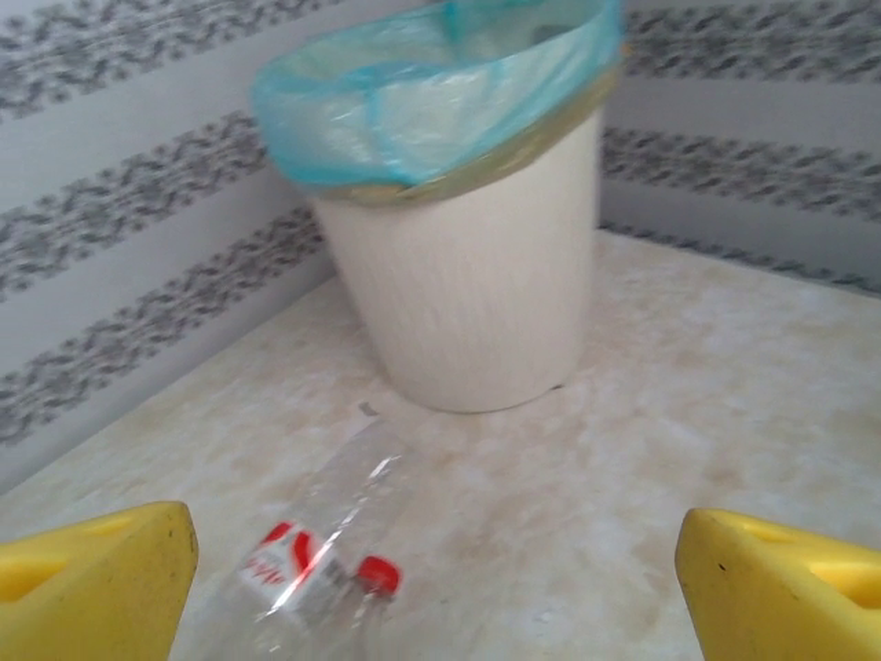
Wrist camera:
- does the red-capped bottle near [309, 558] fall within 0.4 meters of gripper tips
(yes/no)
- Yes.
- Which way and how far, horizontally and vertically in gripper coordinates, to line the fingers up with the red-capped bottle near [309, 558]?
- Left: 0.083 meters, down: 0.216 meters.
